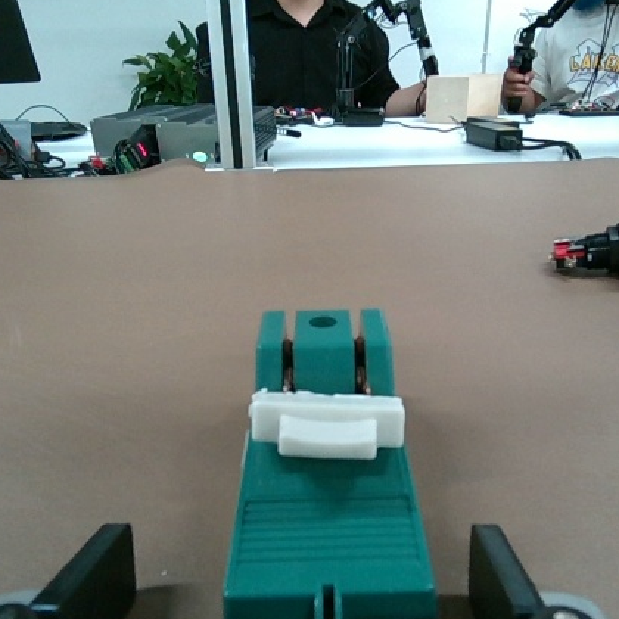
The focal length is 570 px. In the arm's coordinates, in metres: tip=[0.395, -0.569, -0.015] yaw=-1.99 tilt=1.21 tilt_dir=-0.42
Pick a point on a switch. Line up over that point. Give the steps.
Switch: pixel (327, 519)
Going straight down, the gripper lands at: (301, 556)
Gap right in the picture ~ 0.009 m
Gap up in the picture ~ -0.020 m (measured in the arm's xy plane; from this camera angle, the point appears above the landing spot)
Picture right, in the arm's axes = (cos(yaw), sin(yaw)) = (cos(-1.99), sin(-1.99)) = (-0.407, -0.913)
Picture up, in the arm's axes = (-sin(yaw), cos(yaw)) = (0.913, -0.407)
Move = gap right * picture right + gap up * picture up = 0.009 * (-0.407, -0.913) + (-0.020) * (0.913, -0.407) = (-0.022, 0.000) m
New position = tip + move = (0.395, -0.569) + (-0.022, 0.000) = (0.373, -0.569) m
Length of the move = sqrt((-0.022)**2 + 0.000**2) = 0.022 m
Lined up before the move (within 0.02 m)? 0.022 >= 0.02, so no
